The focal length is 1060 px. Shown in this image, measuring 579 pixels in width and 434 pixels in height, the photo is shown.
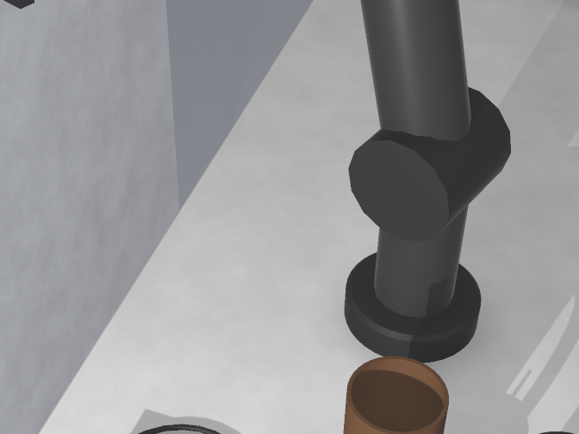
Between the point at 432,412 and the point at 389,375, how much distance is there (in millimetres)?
43

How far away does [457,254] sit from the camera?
0.90m

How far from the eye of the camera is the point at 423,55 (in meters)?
0.77

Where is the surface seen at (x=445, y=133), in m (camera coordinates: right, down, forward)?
(0.118, -0.063, 0.809)

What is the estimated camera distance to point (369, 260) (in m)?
0.98

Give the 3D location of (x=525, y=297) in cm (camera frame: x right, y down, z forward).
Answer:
(21.9, 7.5, 99.7)

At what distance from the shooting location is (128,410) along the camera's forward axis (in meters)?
0.89

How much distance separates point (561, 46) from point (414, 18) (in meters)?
0.63

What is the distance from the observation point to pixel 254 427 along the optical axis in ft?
2.87

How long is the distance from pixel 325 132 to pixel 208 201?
175 mm

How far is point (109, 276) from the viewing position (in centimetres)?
168.7

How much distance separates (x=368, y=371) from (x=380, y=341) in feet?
0.42

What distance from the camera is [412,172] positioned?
0.81 m

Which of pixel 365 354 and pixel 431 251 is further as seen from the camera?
pixel 365 354

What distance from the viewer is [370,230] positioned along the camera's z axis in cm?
106.5

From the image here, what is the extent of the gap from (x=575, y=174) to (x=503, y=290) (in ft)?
0.67

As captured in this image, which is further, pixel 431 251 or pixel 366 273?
pixel 366 273

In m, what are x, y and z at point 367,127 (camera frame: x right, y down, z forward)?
(0.087, -0.100, 1.197)

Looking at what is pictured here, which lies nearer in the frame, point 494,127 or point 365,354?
point 494,127

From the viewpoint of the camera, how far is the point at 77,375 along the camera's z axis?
0.91 meters

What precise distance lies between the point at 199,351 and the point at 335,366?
0.12 meters
